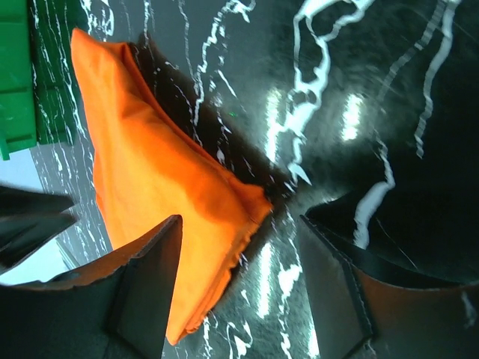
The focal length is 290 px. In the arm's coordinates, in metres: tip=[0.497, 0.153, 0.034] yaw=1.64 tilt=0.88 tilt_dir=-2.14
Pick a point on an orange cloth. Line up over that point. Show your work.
Orange cloth: at (153, 175)
Where the gripper would land: (246, 216)
Error right in the picture ~ -0.058 m
Error up in the picture ~ 0.013 m
Picture right, in the arm's axes = (cos(yaw), sin(yaw)) = (cos(1.64), sin(1.64)) = (-0.069, 0.998)
Picture up, in the arm's axes = (-sin(yaw), cos(yaw)) = (-0.998, -0.069)
Move = error right * picture right + error up * picture up = -0.058 * (-0.069, 0.998) + 0.013 * (-0.998, -0.069) = (-0.009, -0.059) m
Goal = tip + move = (0.497, 0.153) + (-0.009, -0.059) = (0.488, 0.094) m
Distance to move = sqrt((-0.009)**2 + (-0.059)**2) = 0.060 m
Lined up to begin with (within 0.02 m)? 0.060 >= 0.02, so no
